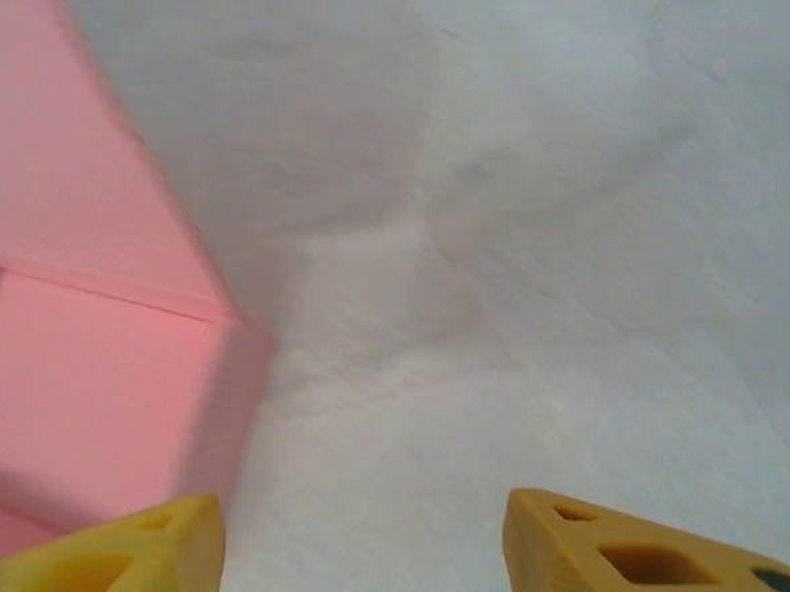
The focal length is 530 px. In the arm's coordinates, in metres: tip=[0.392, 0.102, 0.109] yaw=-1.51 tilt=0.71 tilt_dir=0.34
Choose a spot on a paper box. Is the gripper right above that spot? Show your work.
Paper box: at (98, 361)
Where the gripper would land: (424, 481)
Error right in the image ~ -0.138 m
Error up in the image ~ 0.048 m
Image right, in the arm's axes = (cos(yaw), sin(yaw)) = (cos(-1.51), sin(-1.51)) = (0.061, -0.998)
Image up, in the arm's axes = (-sin(yaw), cos(yaw)) = (0.998, 0.061)
Move = error right * image right + error up * image up = -0.138 * (0.061, -0.998) + 0.048 * (0.998, 0.061) = (0.039, 0.141) m
Target = tip + move = (0.392, 0.102) + (0.039, 0.141) = (0.431, 0.243) m
Length of the move = sqrt(0.039**2 + 0.141**2) = 0.146 m
Lined up (within 0.02 m)? 0.146 >= 0.02, so no
